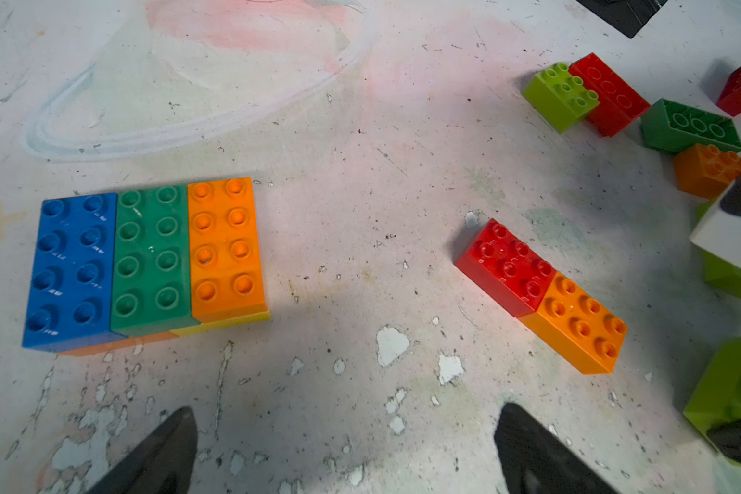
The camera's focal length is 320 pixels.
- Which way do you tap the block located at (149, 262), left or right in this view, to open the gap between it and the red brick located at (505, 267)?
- left
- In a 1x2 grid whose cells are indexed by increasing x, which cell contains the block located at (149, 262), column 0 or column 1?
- column 0
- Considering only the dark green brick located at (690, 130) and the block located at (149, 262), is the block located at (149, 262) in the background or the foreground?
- the foreground
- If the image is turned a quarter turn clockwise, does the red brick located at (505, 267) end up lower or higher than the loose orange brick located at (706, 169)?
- higher
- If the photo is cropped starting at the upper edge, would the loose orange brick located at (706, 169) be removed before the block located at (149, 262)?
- yes
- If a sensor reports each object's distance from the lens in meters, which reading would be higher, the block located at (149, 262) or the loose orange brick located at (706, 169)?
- the loose orange brick
